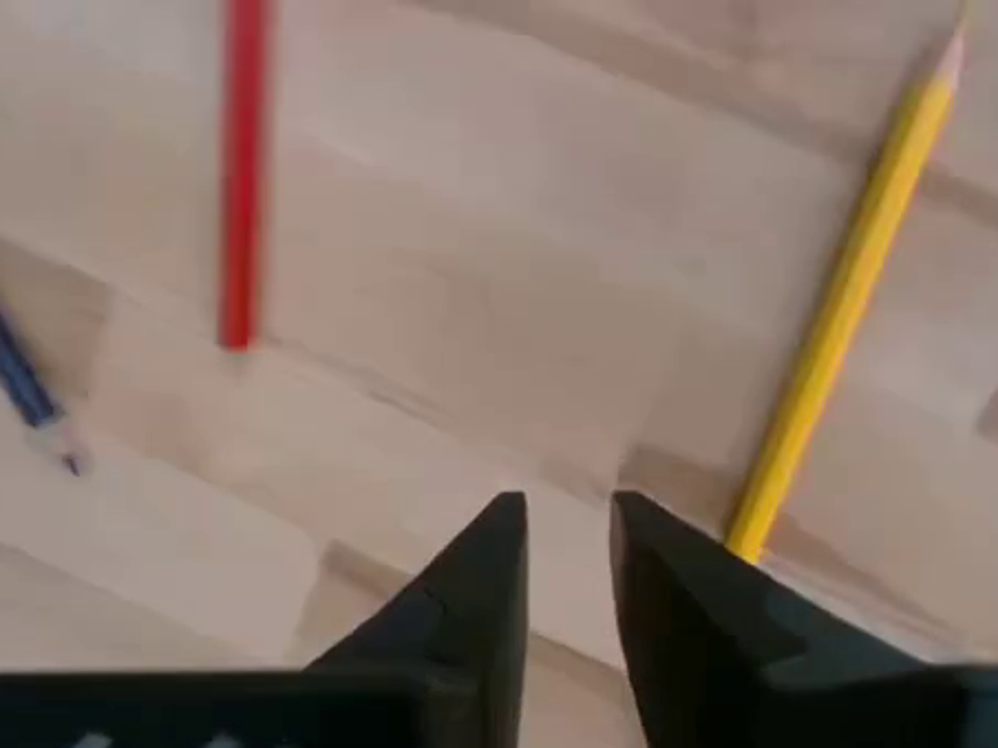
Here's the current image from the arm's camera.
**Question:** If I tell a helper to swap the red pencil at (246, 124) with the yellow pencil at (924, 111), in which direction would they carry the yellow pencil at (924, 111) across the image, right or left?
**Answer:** left

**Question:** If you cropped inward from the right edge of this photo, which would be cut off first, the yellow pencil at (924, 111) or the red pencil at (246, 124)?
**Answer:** the yellow pencil

